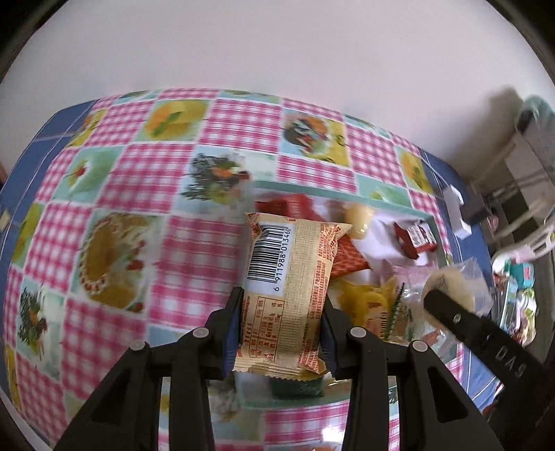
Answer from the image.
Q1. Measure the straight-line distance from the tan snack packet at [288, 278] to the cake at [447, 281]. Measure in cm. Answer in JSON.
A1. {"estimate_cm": 12.5}

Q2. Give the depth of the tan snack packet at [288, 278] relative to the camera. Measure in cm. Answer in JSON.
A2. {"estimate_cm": 9.7}

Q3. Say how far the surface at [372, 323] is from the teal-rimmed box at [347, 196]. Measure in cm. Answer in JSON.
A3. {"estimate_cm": 15.6}

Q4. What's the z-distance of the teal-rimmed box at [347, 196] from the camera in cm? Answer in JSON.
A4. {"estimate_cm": 25.6}

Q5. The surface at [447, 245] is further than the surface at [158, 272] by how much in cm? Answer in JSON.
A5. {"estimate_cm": 10.6}

